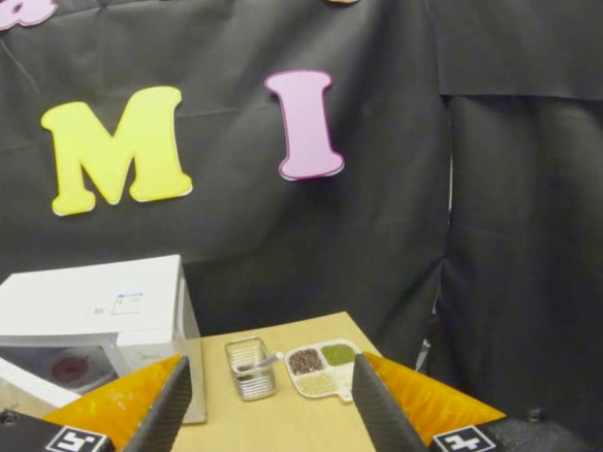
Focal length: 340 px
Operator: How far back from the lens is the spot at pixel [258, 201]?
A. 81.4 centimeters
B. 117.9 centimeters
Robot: A
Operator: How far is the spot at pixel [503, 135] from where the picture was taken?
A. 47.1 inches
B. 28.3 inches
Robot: B
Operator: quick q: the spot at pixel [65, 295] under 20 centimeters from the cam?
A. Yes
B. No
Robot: B
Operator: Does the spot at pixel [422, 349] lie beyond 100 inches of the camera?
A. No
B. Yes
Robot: A
